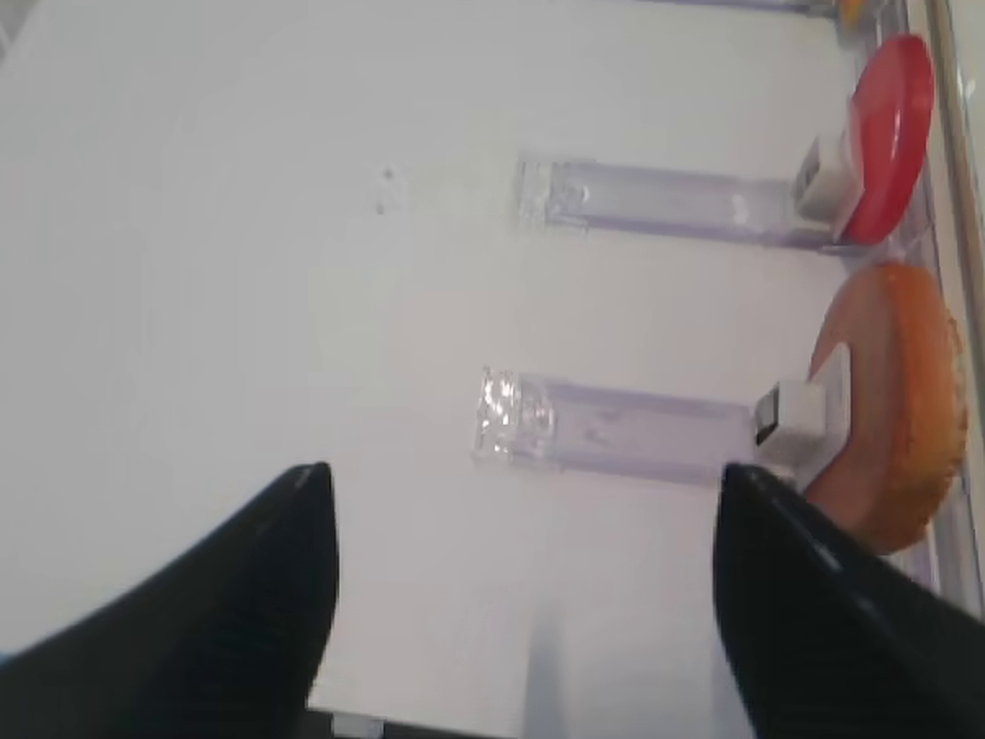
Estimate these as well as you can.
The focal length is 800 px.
<question>Left or right: where is the tomato slice at <894, 140> relative to the jaws? Reply in plain English.</question>
<answer>Right, that's it.</answer>
<question>Would the hand remain short of the tomato slice at <894, 140> following a 30 cm forward move along its axis?</question>
<answer>no</answer>
<question>In the tool frame, what's the up-or-down component of the offset to the tomato slice at <894, 140> from the tool axis? Reply in plain English.</question>
<answer>Moving 1.8 cm up aligns it.</answer>
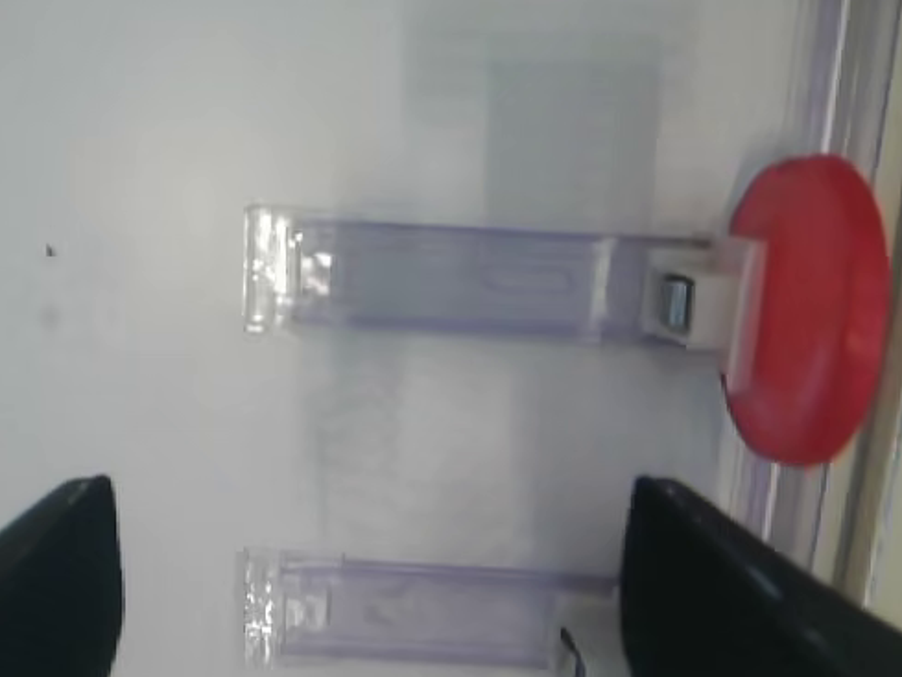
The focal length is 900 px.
<question>Left or right: where is the red tomato slice at <808, 310> relative to the jaws? Reply in plain English.</question>
<answer>Right, that's it.</answer>
<question>Would the hand remain short of the red tomato slice at <808, 310> following a 5.7 cm forward move along its axis?</question>
<answer>yes</answer>
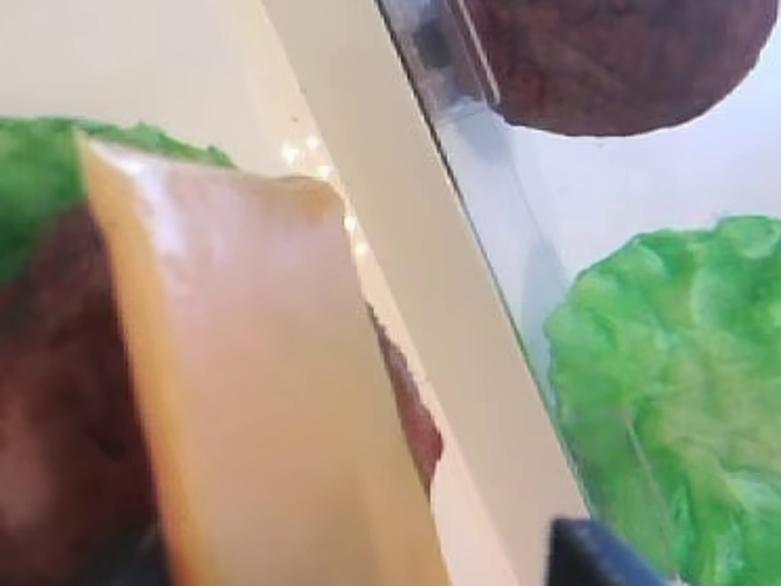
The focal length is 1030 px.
<question>Left or right: where is the lettuce leaf at <767, 410> relative to the jaws? Reply in plain English.</question>
<answer>Right, that's it.</answer>
<question>Would the hand remain short of the lettuce leaf at <767, 410> following a 30 cm forward move along its axis?</question>
<answer>no</answer>
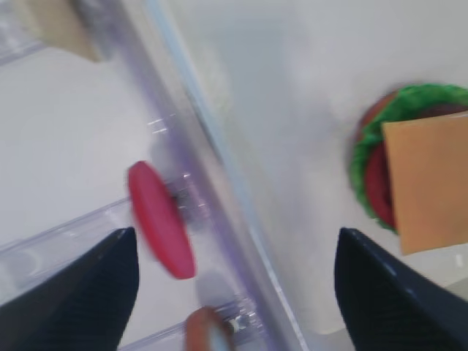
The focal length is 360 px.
<question>Left or right: where is the cheese relative to the jaws? Reply in plain English.</question>
<answer>Right, that's it.</answer>
<question>Would the hand remain short of the red tomato slice following a 20 cm forward move along its axis?</question>
<answer>no</answer>
